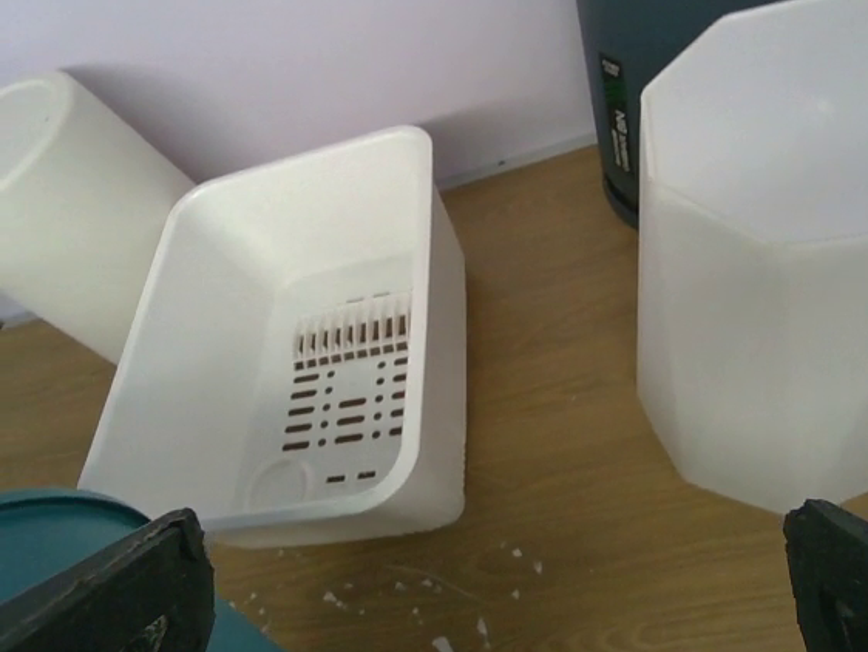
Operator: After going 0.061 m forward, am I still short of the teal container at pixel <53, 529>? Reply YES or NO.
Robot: YES
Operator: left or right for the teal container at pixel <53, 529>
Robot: left
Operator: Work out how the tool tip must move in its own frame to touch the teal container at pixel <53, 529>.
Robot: left: 0.195 m, down: 0.122 m and forward: 0.125 m
